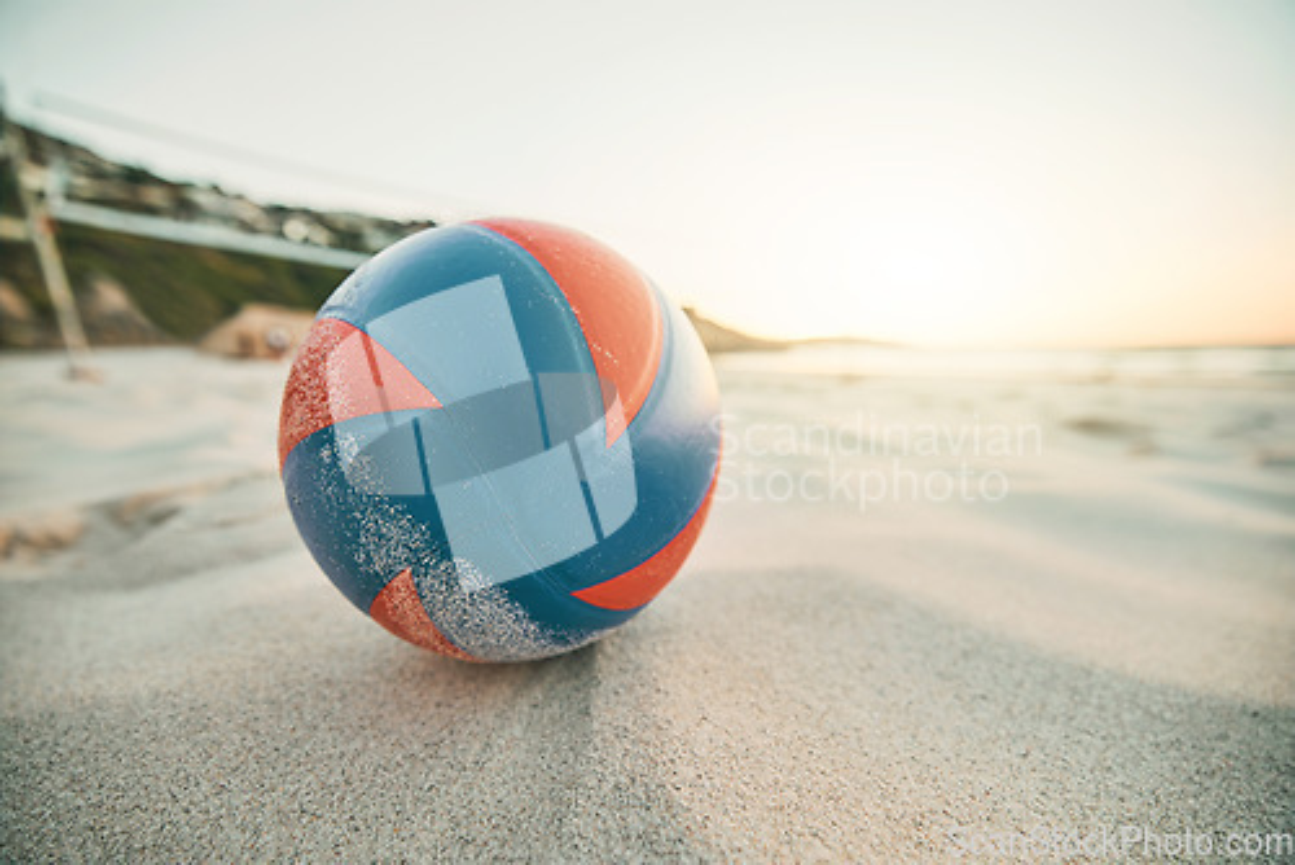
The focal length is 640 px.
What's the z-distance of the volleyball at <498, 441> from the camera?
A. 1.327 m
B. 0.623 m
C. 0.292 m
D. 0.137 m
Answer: C. 0.292 m
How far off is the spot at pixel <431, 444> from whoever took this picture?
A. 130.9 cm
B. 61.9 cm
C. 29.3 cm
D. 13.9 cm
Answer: C. 29.3 cm
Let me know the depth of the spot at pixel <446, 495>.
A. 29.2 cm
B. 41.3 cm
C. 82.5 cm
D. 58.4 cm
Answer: A. 29.2 cm
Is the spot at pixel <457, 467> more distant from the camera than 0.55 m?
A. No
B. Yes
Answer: A. No
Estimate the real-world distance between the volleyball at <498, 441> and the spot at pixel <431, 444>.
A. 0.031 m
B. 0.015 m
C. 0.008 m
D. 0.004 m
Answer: A. 0.031 m
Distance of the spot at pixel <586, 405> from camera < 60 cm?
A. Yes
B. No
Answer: A. Yes
